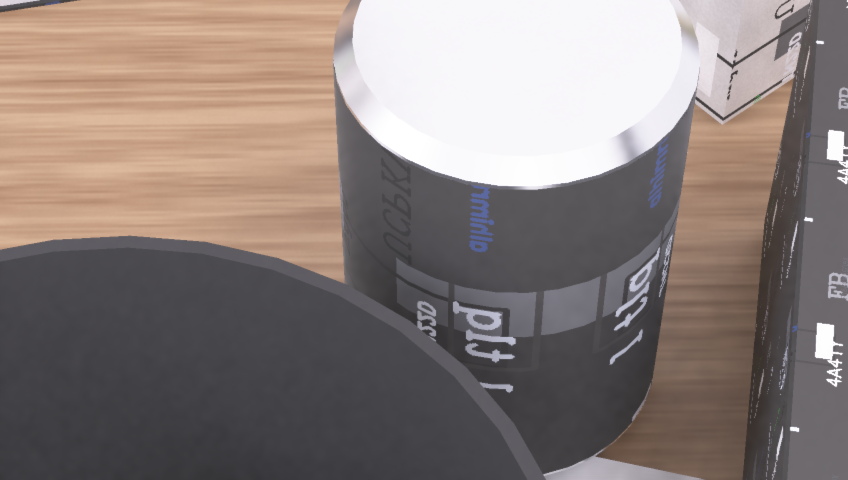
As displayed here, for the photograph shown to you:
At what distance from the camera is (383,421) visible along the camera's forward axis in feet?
1.252

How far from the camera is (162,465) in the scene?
424mm

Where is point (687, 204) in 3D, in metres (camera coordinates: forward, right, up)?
(0.504, 0.069, 0.009)

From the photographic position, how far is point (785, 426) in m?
0.349

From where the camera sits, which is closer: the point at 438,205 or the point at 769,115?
the point at 438,205

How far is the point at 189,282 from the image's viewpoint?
0.375 meters

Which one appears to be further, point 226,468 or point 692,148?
point 692,148

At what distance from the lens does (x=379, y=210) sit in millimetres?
389

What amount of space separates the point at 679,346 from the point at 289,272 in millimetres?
142

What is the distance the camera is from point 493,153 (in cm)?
36.4

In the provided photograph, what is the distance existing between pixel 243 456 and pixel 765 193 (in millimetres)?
168

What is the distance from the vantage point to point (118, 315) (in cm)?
38.4

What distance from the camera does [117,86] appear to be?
532mm

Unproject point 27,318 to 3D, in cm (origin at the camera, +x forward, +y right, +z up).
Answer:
(38.1, -7.9, -1.6)

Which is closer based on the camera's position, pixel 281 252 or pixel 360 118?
pixel 360 118

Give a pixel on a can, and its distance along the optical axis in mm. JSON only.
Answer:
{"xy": [521, 193], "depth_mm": 366}

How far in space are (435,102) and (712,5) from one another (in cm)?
14.8

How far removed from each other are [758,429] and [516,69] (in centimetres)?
10.0
